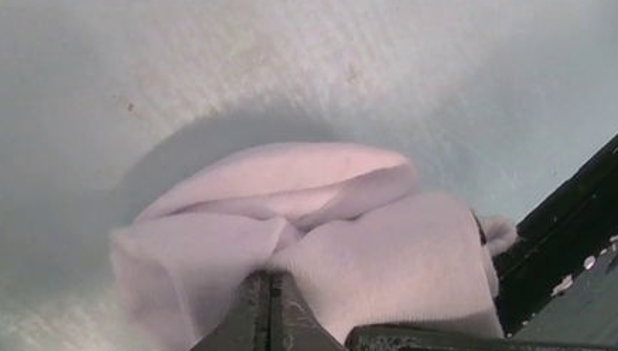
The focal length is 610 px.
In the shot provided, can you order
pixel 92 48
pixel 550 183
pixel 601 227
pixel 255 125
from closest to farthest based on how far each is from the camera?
pixel 92 48 → pixel 255 125 → pixel 550 183 → pixel 601 227

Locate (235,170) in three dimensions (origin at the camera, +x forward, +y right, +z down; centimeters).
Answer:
(14.4, -1.8, -0.1)

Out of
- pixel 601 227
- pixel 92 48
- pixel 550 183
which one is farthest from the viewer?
pixel 601 227

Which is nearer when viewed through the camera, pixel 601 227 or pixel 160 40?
pixel 160 40

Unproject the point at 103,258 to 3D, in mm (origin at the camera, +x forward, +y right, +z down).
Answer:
(147, -51, 21)

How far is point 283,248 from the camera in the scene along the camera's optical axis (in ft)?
0.47

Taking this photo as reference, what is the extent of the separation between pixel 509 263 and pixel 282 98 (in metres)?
0.12

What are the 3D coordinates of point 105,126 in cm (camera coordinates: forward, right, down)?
(13.8, -4.7, -1.1)

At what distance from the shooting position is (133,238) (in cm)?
14.1

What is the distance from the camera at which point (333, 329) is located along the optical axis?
145 mm

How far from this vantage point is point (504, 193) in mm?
210

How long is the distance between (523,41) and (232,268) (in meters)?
0.12

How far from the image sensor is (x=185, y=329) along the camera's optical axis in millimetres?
142

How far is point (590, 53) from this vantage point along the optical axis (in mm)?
209

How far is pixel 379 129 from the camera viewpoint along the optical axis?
177mm

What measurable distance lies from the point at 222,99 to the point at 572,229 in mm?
162

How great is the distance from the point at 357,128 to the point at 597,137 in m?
0.10

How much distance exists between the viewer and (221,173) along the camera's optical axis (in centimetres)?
14.4

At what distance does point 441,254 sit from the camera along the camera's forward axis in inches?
5.77

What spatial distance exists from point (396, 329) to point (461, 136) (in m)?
0.07

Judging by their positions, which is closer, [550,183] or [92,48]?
[92,48]

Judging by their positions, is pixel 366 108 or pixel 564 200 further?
pixel 564 200

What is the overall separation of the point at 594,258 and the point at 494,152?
0.08 m
